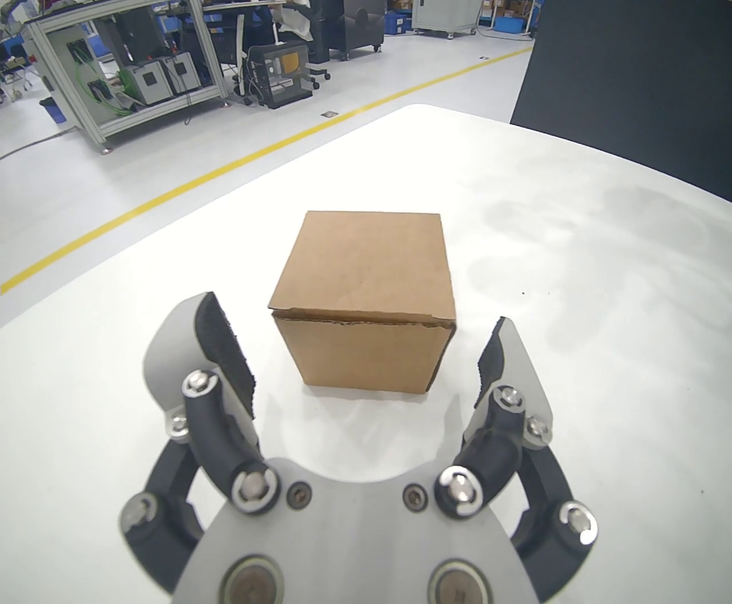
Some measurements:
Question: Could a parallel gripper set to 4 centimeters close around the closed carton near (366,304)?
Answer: no

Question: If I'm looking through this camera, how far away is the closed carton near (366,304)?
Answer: 12.0 centimeters

